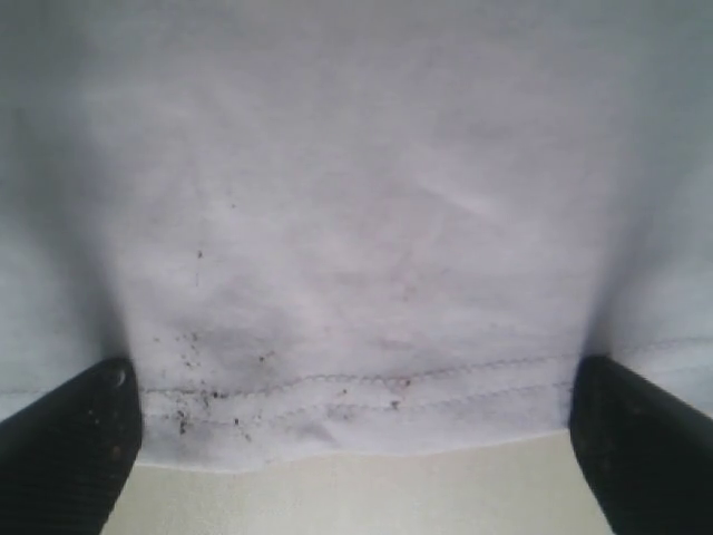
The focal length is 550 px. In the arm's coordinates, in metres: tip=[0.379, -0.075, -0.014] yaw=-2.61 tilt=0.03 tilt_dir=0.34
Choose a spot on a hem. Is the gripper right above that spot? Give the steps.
Hem: pixel (357, 402)
Where the gripper would land: (361, 400)
Gap right in the picture: about -0.001 m
Gap up in the picture: about 0.001 m
Picture right, in the arm's axes = (cos(yaw), sin(yaw)) = (cos(-2.61), sin(-2.61)) = (-0.862, -0.507)
Picture up, in the arm's axes = (-sin(yaw), cos(yaw)) = (0.507, -0.862)
Move = gap right * picture right + gap up * picture up = -0.001 * (-0.862, -0.507) + 0.001 * (0.507, -0.862) = (0.001, 0.000) m
Target = tip + move = (0.379, -0.075) + (0.001, 0.000) = (0.380, -0.075) m
Length of the move = sqrt(0.001^2 + 0.000^2) = 0.001 m
Lined up (within 0.02 m)? 0.001 < 0.02, so yes
